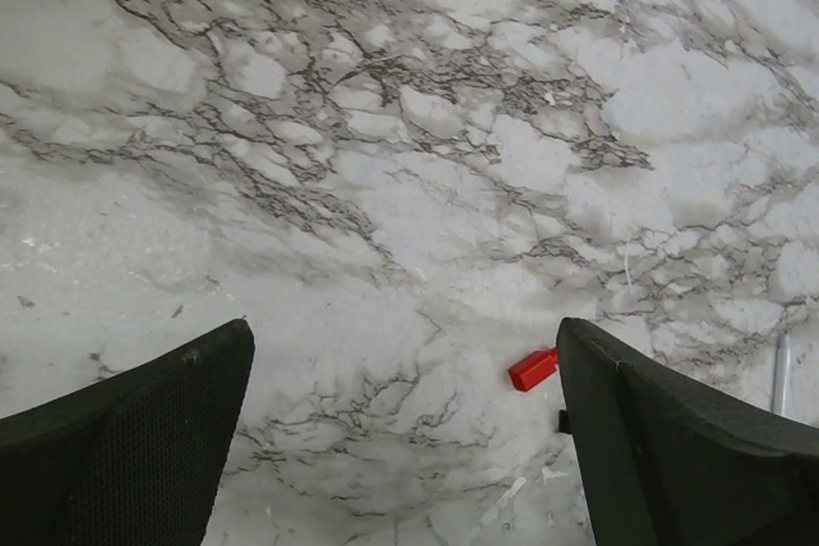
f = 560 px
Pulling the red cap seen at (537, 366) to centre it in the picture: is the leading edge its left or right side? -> Left
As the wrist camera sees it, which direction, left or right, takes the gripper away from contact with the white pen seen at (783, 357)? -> Left
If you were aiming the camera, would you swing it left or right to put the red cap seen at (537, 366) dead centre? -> Right
